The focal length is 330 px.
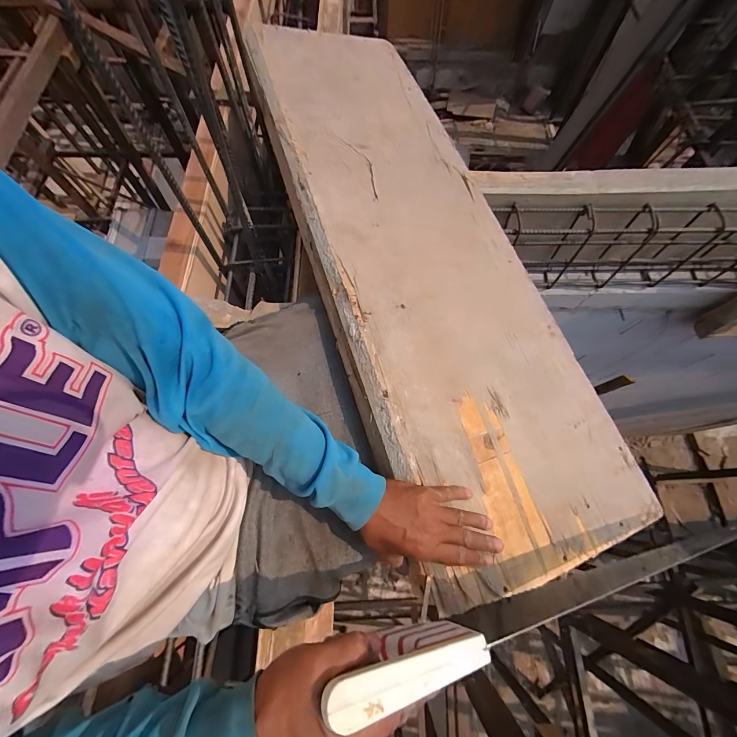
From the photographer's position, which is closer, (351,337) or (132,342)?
(132,342)

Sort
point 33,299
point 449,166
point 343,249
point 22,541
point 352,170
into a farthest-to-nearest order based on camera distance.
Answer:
point 449,166 → point 352,170 → point 343,249 → point 33,299 → point 22,541

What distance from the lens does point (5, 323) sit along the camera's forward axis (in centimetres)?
18.5

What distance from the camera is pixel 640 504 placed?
466 mm

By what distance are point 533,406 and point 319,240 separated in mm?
426

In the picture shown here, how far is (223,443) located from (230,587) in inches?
7.40

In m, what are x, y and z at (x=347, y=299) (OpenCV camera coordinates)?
(-0.031, -0.103, 0.494)

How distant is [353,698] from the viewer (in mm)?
224

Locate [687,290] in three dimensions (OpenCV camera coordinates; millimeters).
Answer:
(977, -238, 1009)

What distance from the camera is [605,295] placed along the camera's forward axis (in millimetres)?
1010

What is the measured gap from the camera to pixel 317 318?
55.4 centimetres

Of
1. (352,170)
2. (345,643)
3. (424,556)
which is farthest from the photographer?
(352,170)

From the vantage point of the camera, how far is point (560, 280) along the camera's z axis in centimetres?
100.8

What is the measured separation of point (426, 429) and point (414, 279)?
0.26 metres

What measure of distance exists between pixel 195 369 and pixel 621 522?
564 millimetres

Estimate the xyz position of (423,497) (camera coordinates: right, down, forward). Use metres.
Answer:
(0.063, 0.146, 0.374)

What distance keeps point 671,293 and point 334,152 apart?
3.516 ft

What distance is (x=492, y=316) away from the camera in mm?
538

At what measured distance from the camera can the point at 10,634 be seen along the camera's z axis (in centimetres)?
18.0

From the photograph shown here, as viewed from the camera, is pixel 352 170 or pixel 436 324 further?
pixel 352 170

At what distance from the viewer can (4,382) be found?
0.602 ft

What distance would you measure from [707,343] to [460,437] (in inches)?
67.28

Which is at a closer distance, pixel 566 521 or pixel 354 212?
pixel 566 521
